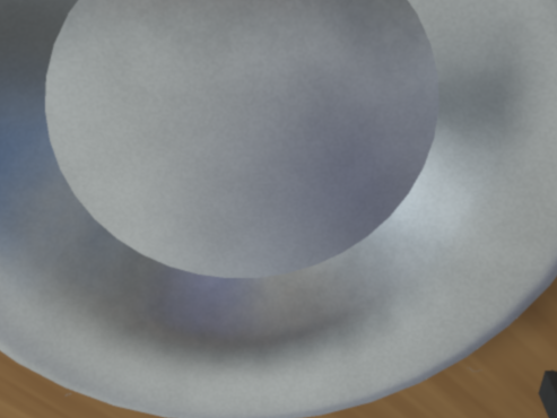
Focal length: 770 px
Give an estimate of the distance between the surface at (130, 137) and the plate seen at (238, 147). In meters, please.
Around 0.023m
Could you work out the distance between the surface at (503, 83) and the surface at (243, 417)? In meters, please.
Around 0.098m
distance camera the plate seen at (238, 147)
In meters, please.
Around 0.165m
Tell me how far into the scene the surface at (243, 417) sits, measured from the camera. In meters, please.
Around 0.187m
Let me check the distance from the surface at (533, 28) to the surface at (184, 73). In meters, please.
Around 0.067m
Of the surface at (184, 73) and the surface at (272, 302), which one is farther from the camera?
The surface at (272, 302)
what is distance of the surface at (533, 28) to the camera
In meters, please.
Around 0.145m
